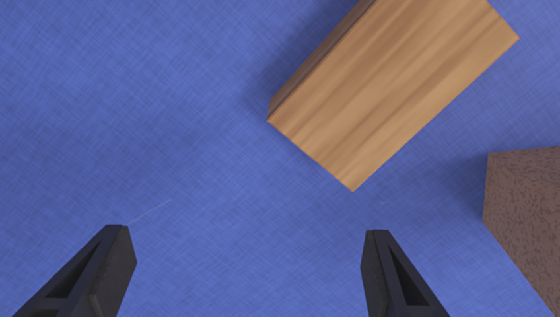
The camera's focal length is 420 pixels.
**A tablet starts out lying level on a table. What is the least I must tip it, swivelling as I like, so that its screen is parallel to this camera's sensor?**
24 deg

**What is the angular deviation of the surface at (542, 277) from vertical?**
0 deg

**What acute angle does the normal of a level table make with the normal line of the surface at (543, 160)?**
90 deg

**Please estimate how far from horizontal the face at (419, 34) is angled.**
0 deg

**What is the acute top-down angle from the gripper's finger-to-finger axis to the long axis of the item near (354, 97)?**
50 deg

